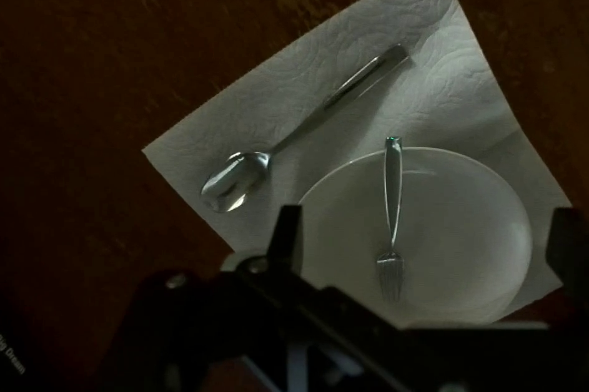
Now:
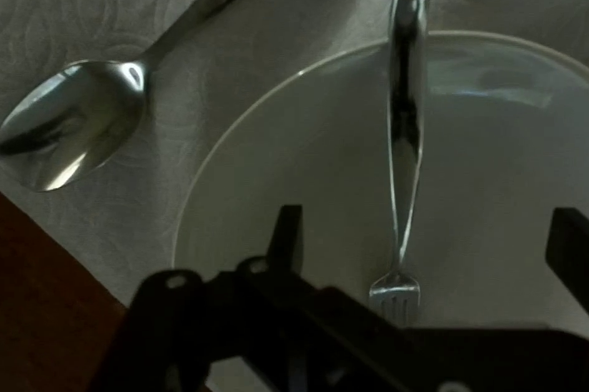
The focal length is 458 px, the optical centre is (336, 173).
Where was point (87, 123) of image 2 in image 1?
[245, 183]
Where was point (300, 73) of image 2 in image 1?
[344, 165]
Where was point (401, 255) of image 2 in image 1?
[393, 243]
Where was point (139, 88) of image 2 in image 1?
[266, 164]
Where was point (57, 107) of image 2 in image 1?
[234, 177]
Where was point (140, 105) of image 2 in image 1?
[266, 172]
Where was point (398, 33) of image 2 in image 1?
[388, 155]
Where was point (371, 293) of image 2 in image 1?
[378, 262]
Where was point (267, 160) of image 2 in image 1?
[328, 201]
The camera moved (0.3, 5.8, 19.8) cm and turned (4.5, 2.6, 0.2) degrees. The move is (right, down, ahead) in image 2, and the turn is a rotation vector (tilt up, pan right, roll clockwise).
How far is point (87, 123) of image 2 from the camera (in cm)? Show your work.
Match in image 1: (245, 183)
Lens distortion: small
With the camera's turn undone = (245, 183) rotated by (-4.5, -2.6, -0.2) degrees = (223, 220)
Parallax in x = 223 − 87 = 136 px
Pixels from centre = 223 − 336 = -113 px
Depth = (focal length × move right − pixels from centre × move ahead) / parallax = (458 × 0.3 − (-113) × 19.8) / 136 = (137.4 − (-2237.4)) / 136 = 2374.8 / 136 = 17.5 cm
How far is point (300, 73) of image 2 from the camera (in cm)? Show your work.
Match in image 1: (344, 165)
Lens distortion: small
With the camera's turn undone = (344, 165) rotated by (-4.5, -2.6, -0.2) degrees = (323, 201)
Parallax in y = 201 − 73 = 128 px
Pixels from centre = 201 − 173 = 28 px
Depth = (focal length × move down − pixels from centre × move ahead) / parallax = (458 × 5.8 − 28 × 19.8) / 128 = (2656.4 − 554.4) / 128 = 2102 / 128 = 16.4 cm
